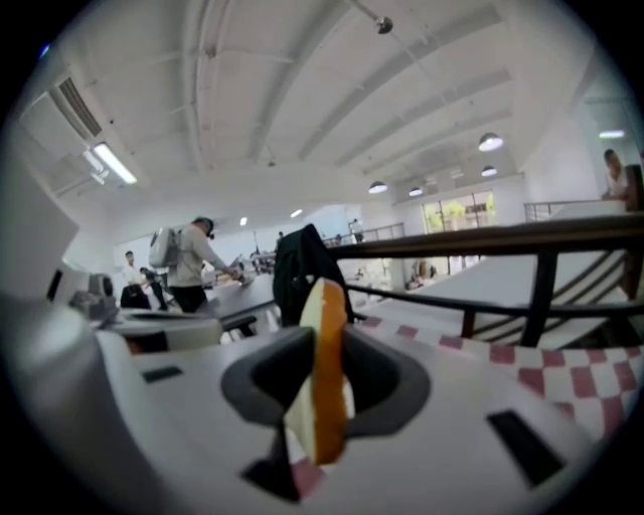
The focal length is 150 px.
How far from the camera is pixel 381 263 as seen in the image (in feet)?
23.267

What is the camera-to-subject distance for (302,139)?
11.194 ft

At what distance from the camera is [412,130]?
3136 millimetres

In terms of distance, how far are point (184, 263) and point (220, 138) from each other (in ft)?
9.381

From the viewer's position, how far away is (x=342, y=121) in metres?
2.868

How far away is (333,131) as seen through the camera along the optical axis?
3197 mm

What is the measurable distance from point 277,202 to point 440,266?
719.0cm

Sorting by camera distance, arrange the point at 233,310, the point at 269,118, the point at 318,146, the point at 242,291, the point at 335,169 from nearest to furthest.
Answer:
the point at 233,310 < the point at 242,291 < the point at 269,118 < the point at 318,146 < the point at 335,169

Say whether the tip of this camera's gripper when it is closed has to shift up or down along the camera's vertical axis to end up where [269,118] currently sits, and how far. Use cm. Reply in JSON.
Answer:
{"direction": "up", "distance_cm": 278.2}

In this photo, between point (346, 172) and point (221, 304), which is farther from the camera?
point (346, 172)

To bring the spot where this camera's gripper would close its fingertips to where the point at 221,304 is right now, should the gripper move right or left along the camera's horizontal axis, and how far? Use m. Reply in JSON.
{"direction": "left", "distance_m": 0.863}

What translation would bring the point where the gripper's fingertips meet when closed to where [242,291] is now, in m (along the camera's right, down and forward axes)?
(-0.866, 0.322, 1.339)

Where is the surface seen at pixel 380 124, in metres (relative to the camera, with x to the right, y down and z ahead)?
(1.438, -3.420, 3.089)

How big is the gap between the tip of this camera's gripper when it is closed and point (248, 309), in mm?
1018

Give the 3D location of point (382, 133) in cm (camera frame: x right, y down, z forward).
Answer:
(158.0, -337.5, 337.2)

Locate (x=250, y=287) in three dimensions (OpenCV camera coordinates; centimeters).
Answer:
(-83.0, 35.0, 154.7)

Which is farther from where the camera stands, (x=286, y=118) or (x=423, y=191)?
(x=423, y=191)

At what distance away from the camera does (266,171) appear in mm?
3990

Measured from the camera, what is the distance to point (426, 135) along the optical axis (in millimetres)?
3293

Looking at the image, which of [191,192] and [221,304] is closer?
[221,304]

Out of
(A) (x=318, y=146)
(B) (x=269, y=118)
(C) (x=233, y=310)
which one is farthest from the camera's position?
(A) (x=318, y=146)

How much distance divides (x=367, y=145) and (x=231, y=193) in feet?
13.656

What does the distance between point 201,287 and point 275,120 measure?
315.5cm

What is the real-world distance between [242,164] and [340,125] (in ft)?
9.315

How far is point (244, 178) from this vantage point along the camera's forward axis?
3724mm

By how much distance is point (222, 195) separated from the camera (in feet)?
11.652

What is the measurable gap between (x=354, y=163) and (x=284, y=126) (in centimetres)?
281.4
